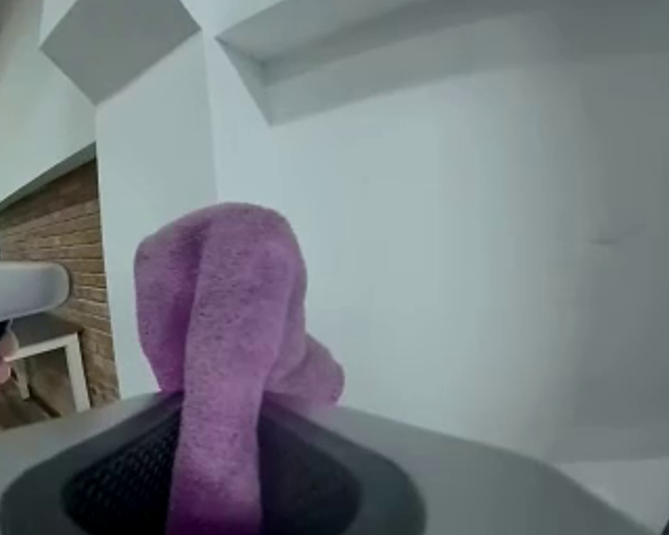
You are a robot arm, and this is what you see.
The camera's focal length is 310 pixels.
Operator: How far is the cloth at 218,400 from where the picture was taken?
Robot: 8.3 cm.
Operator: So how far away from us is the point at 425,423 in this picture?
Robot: 60.8 cm.
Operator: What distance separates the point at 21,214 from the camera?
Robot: 122.6 cm.
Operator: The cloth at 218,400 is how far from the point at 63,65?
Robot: 87.1 cm.
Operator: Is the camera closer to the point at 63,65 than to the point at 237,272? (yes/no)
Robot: No.
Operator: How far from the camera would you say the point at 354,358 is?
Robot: 64.3 cm.
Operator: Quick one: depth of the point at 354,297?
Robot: 62.6 cm.
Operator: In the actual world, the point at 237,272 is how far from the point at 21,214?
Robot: 210.9 cm.
